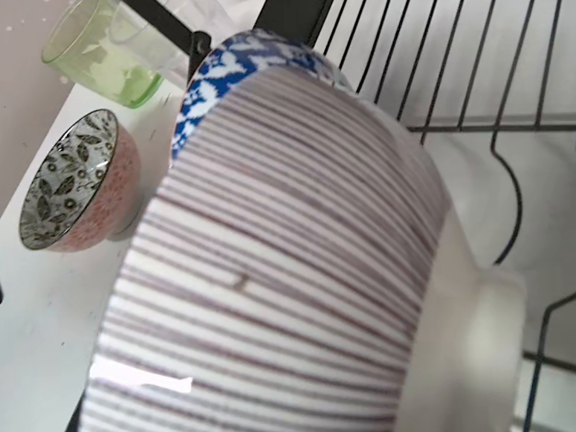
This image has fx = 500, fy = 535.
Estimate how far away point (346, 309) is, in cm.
7.6
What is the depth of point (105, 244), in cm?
42.9
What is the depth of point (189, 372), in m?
0.071
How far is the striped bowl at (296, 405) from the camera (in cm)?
7.7
